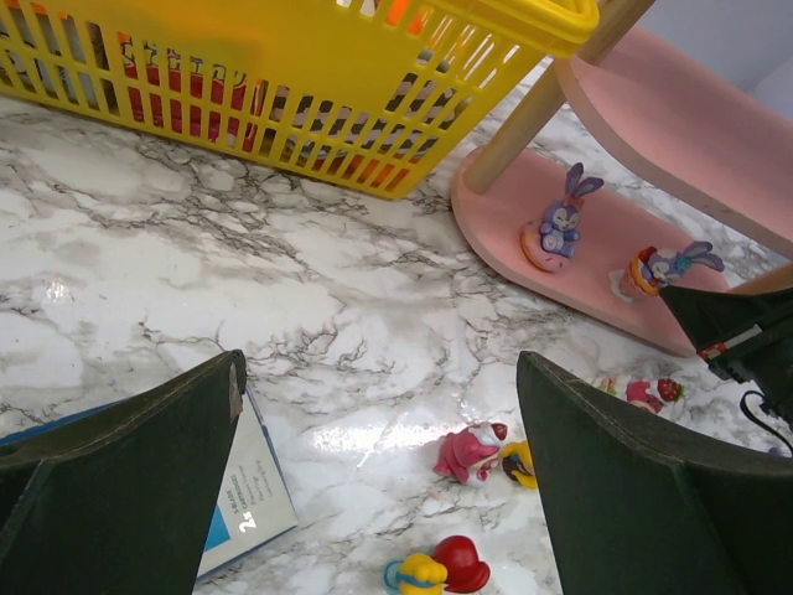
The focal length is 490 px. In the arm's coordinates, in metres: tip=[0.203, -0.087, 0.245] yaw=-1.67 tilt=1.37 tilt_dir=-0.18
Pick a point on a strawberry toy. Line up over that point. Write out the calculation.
Strawberry toy: at (670, 391)
Going straight down, the gripper lands at: (269, 465)
Offset right in the picture: about 0.343 m
Offset up in the picture: about 0.080 m
Picture right, in the arm's axes = (cos(yaw), sin(yaw)) = (cos(-1.67), sin(-1.67)) = (-0.099, -0.995)
Picture up, in the arm's axes = (-sin(yaw), cos(yaw)) = (0.995, -0.099)
Move = offset right * picture right + offset up * picture up = 0.343 * (-0.099, -0.995) + 0.080 * (0.995, -0.099) = (0.046, -0.349) m
New position = tip + move = (0.203, -0.087) + (0.046, -0.349) = (0.249, -0.436) m
Distance to move = sqrt(0.046^2 + (-0.349)^2) = 0.352 m
Lined up already (within 0.02 m)? 0.352 >= 0.02, so no
